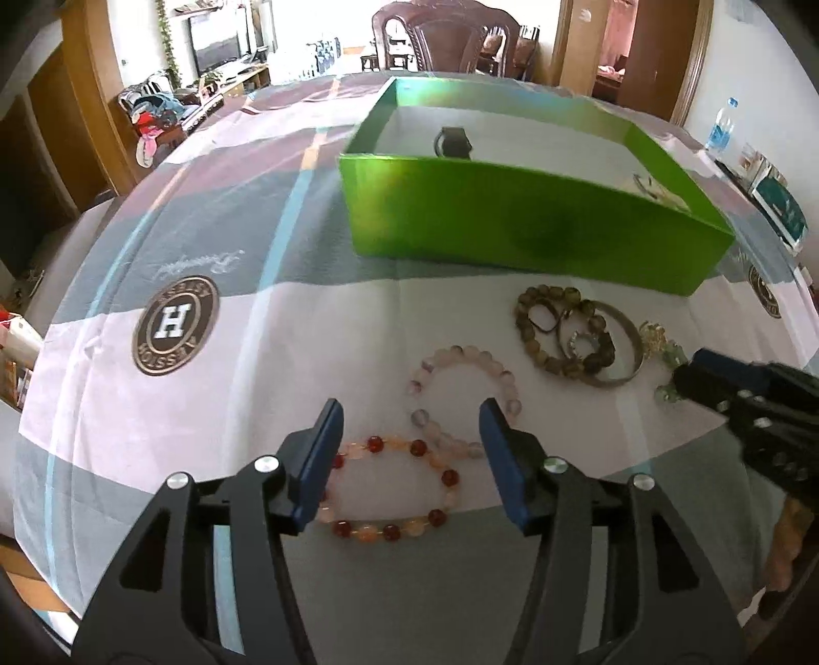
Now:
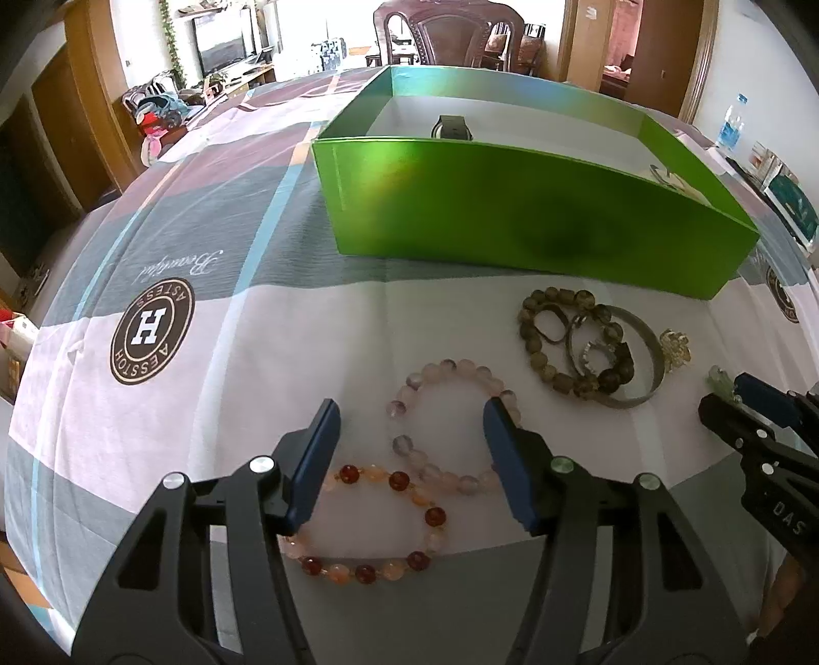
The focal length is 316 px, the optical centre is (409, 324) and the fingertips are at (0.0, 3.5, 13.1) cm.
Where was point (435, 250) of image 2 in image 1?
[440, 253]
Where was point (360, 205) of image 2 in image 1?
[374, 215]
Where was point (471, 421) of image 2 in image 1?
[475, 401]
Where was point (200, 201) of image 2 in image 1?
[212, 203]
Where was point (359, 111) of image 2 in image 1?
[371, 124]
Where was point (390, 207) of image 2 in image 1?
[401, 217]
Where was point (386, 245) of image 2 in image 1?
[397, 247]
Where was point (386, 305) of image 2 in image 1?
[399, 300]
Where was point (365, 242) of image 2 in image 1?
[378, 245]
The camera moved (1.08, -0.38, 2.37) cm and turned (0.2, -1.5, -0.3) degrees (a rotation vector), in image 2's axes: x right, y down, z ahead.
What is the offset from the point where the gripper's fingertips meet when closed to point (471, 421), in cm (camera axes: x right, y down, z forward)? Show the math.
Same point in image 1: (475, 401)
Lens distortion: too large to triangulate
Depth ~ 12.4 cm
Right of the camera ~ 2.5 cm
Down from the camera ~ 4.0 cm
Offset = (right, down, depth) - fingertips = (2.5, 4.0, 12.4) - (0.0, 3.5, 13.1) = (2.5, 0.5, -0.7) cm
Between the fingers? maybe
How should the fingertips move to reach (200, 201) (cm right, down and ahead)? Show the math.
Same point in image 1: (212, 203)
Lens distortion: too large to triangulate
Depth ~ 22.8 cm
Right of the camera ~ -19.4 cm
Down from the camera ~ -11.3 cm
Offset = (right, down, depth) - fingertips = (-19.4, -11.3, 22.8) - (0.0, 3.5, 13.1) = (-19.4, -14.8, 9.7) cm
Between the fingers? no
